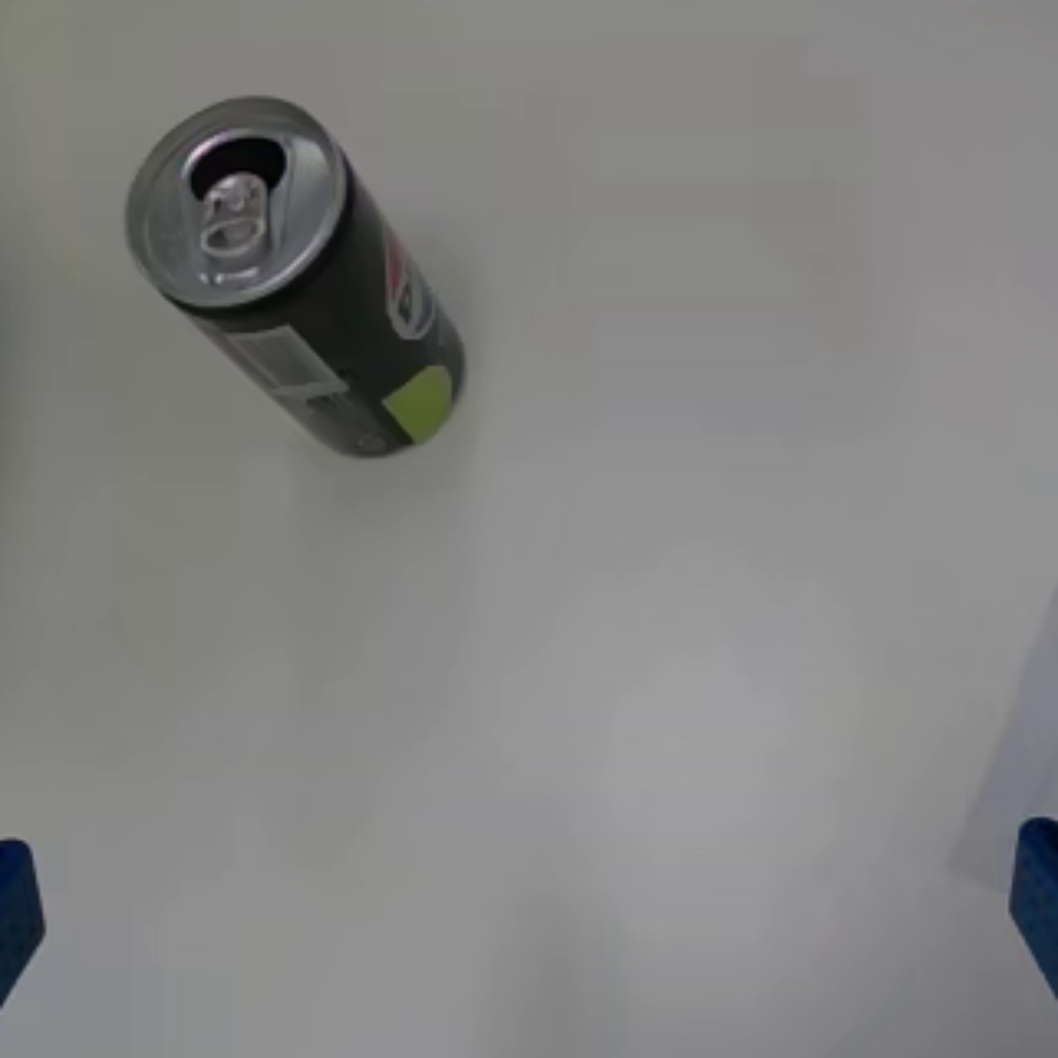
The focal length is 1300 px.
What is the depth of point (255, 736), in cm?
35.9
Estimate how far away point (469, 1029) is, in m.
0.324
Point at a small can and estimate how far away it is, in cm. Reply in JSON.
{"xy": [262, 229], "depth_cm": 28.4}
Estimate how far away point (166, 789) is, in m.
0.360
